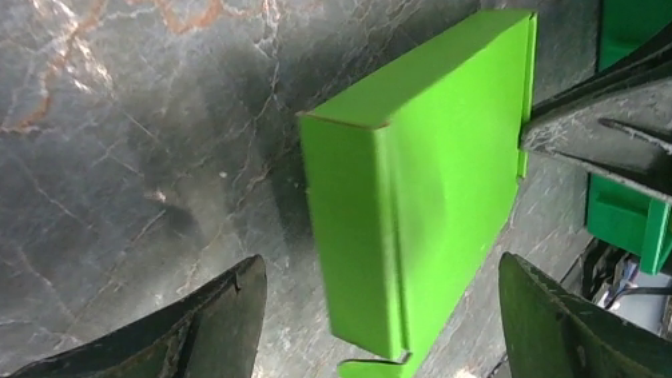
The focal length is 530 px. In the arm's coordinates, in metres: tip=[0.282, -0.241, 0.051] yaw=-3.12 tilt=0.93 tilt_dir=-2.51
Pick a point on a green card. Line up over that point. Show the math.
Green card: pixel (416, 162)
Where the gripper would land: (379, 264)
Offset right in the image ≈ 0.013 m
Offset up in the image ≈ 0.029 m
Image right, in the arm's axes = (cos(yaw), sin(yaw)) = (cos(-3.12), sin(-3.12)) = (-1.000, -0.022)
Image up, in the arm's axes = (-sin(yaw), cos(yaw)) = (0.022, -1.000)
Move = offset right * image right + offset up * image up = 0.013 * (-1.000, -0.022) + 0.029 * (0.022, -1.000) = (-0.012, -0.029) m
New position = tip + move = (0.282, -0.241) + (-0.012, -0.029) = (0.270, -0.270) m
Distance to move = sqrt((-0.012)^2 + (-0.029)^2) = 0.031 m
Lined up before the move (within 0.02 m)? 0.031 >= 0.02, so no
